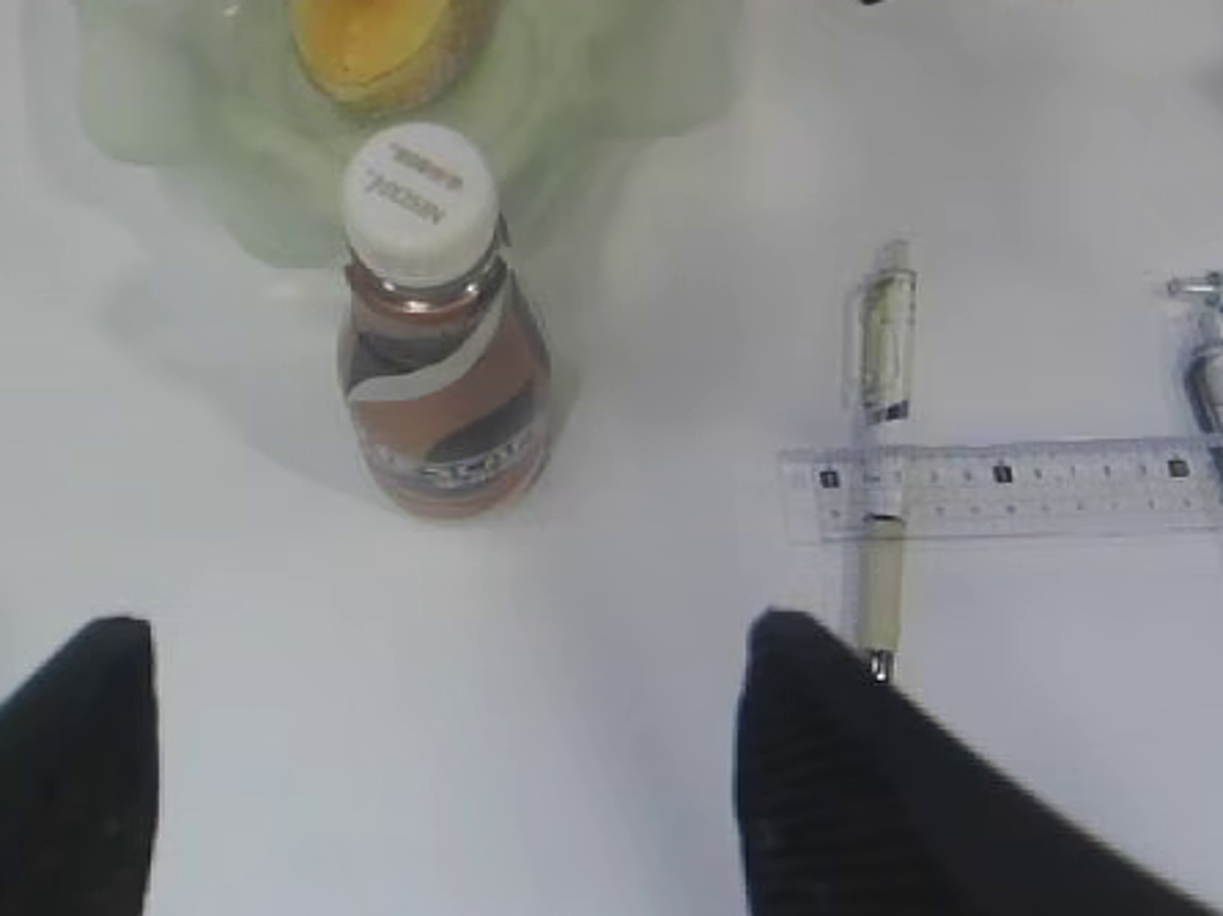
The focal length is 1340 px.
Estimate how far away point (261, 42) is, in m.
0.487
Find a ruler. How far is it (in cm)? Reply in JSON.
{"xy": [1117, 484], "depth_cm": 40.5}
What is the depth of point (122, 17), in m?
0.451
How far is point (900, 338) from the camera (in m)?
0.423
